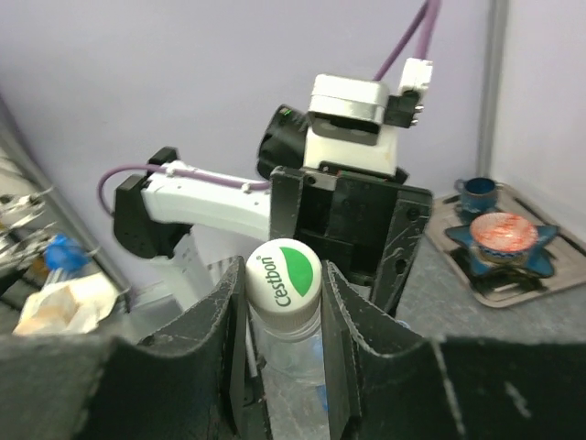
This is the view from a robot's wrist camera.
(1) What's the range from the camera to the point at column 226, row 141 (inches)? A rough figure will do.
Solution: 31
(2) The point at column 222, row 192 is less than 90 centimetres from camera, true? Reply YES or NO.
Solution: YES
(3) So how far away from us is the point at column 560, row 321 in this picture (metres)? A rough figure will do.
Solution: 0.62
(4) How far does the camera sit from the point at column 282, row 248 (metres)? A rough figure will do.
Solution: 0.14
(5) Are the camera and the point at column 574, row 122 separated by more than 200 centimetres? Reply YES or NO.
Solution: NO
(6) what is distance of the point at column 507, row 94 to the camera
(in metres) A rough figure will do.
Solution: 0.83
